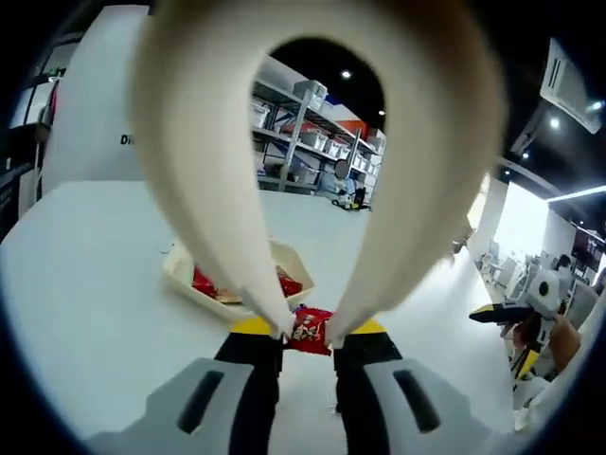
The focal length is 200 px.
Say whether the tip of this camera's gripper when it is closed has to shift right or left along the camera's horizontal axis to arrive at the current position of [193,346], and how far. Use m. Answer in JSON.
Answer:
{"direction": "left", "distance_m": 0.104}

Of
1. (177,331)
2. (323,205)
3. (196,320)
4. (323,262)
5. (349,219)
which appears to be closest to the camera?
(177,331)

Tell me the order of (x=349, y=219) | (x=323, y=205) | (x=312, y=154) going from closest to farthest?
1. (x=349, y=219)
2. (x=323, y=205)
3. (x=312, y=154)

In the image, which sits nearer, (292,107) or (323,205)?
(323,205)

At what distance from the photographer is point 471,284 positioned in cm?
48.9

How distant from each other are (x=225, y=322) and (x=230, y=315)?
1.6 centimetres

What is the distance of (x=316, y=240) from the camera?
20.63 inches

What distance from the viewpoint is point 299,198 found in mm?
1111

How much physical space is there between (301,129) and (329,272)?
3.146m

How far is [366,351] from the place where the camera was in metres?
0.067

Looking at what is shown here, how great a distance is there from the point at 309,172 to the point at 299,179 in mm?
218

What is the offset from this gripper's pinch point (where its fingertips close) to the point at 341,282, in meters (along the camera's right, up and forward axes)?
(0.062, -0.047, 0.218)

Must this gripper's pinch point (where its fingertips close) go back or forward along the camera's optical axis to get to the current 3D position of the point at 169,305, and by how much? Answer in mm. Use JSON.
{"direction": "forward", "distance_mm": 47}

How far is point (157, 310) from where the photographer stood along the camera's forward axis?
0.517 feet

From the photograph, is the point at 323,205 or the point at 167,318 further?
the point at 323,205

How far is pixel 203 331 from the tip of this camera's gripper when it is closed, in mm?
122

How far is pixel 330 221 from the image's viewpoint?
2.563ft

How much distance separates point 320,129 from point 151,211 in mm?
3392

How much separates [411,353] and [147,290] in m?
0.339

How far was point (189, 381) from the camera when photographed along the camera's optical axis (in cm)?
4.2

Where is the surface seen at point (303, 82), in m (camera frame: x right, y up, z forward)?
(-0.059, 2.102, 2.360)

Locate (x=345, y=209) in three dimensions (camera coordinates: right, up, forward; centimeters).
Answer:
(22.4, 11.2, 117.8)

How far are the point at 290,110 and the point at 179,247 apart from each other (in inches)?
122.58

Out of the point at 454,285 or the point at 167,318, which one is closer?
the point at 167,318

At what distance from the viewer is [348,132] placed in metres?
3.197

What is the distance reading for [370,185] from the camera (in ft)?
15.246

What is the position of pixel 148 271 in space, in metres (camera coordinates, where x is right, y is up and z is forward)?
(-0.216, -0.059, 0.203)
